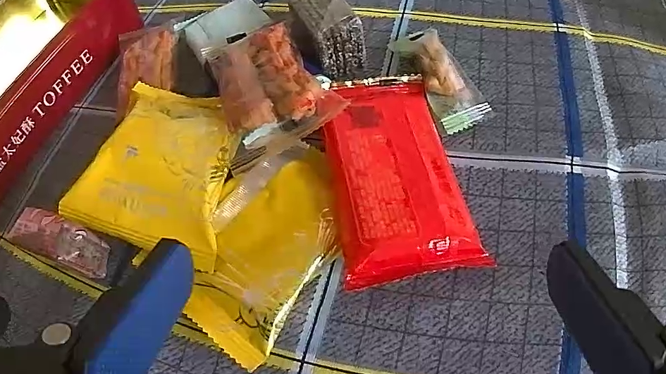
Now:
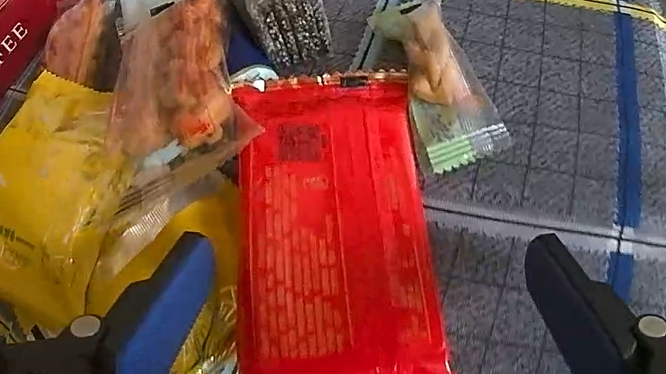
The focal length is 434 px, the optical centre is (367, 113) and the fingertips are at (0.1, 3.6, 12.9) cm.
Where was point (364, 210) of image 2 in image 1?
[412, 154]
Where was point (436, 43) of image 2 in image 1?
[439, 56]
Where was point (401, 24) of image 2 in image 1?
[413, 46]
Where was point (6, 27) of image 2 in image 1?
[75, 53]
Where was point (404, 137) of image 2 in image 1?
[427, 114]
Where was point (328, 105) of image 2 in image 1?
[375, 96]
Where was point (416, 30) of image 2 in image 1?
[425, 49]
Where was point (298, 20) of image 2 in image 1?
[346, 44]
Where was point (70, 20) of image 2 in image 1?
[145, 47]
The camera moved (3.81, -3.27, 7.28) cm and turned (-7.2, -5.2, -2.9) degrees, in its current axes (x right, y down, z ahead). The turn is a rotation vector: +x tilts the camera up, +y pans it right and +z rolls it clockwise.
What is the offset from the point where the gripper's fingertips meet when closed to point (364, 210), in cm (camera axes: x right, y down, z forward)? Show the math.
Same point in image 1: (412, 154)
Lens distortion: small
With the camera's turn undone = (412, 154) rotated by (7.2, 5.2, 2.9) degrees = (451, 103)
Parallax in y = 103 - 210 = -107 px
Pixels from centre = 103 - 113 = -10 px
Depth = (focal length * move down - pixels from centre * move ahead) / parallax = (434 * (-3.27) - (-10) * 7.28) / (-107) = (-1419.18 - (-72.8)) / (-107) = -1346.38 / (-107) = 12.6 cm
Right of the camera = (x - centre x) * depth / focal length = (364 - 367) * 12.6 / 434 = -0.1 cm
Down from the camera = (y - centre y) * depth / focal length = (210 - 113) * 12.6 / 434 = 2.8 cm
Offset = (right, down, depth) - fingertips = (-0.1, 2.8, 12.6) - (0.1, 3.6, 12.9) = (-0.2, -0.8, -0.3) cm
Is that point where the fingertips would close? yes
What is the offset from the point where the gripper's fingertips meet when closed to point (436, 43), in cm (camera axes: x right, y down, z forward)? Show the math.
Same point in image 1: (439, 56)
Lens distortion: small
With the camera's turn undone = (439, 56) rotated by (7.2, 5.2, 2.9) degrees = (487, 2)
Parallax in x = 487 - 436 = 51 px
Pixels from centre = 487 - 367 = 120 px
Depth = (focal length * move right - pixels from centre * move ahead) / parallax = (434 * 3.81 - 120 * 7.28) / 51 = (1653.54 - 873.6) / 51 = 779.94 / 51 = 15.3 cm
Right of the camera = (x - centre x) * depth / focal length = (436 - 367) * 15.3 / 434 = 2.4 cm
Down from the camera = (y - centre y) * depth / focal length = (43 - 113) * 15.3 / 434 = -2.5 cm
Offset = (right, down, depth) - fingertips = (2.4, -2.5, 15.3) - (0.1, 3.6, 12.9) = (2.3, -6.1, 2.4) cm
Is that point where the fingertips would close? no
